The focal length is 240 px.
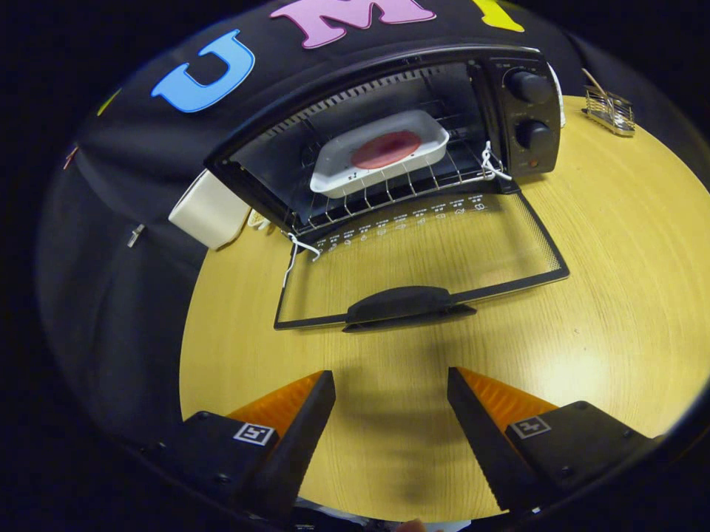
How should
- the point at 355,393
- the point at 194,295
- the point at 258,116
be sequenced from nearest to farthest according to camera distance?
the point at 258,116
the point at 355,393
the point at 194,295

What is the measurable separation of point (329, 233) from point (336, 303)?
0.115 m

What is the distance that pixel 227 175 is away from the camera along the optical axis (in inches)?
8.21

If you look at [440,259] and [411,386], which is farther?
[440,259]

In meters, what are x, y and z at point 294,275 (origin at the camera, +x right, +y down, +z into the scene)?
(-0.083, 0.014, 0.324)

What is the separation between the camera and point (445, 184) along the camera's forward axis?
22.3 cm

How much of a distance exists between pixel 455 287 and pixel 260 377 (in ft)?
0.885

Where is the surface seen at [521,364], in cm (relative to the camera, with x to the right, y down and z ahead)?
(13.1, 9.1, 14.5)

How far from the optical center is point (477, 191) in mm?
238

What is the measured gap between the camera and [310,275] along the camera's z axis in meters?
0.306

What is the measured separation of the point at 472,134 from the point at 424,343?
249mm

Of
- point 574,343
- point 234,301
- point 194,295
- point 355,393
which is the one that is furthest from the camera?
point 194,295

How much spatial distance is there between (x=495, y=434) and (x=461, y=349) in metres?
0.125

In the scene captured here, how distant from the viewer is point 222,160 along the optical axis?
0.191m

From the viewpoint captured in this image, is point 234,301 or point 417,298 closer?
point 417,298

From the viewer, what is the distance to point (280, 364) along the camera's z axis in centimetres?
26.3

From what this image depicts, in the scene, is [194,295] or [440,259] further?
[194,295]

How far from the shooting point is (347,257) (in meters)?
0.291

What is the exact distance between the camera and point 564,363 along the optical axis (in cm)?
12.2

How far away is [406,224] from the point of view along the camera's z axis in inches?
10.69

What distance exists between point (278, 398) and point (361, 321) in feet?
0.375

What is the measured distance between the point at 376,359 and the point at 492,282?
0.134 metres

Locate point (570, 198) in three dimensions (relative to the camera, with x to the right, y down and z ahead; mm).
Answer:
(237, -94, 182)
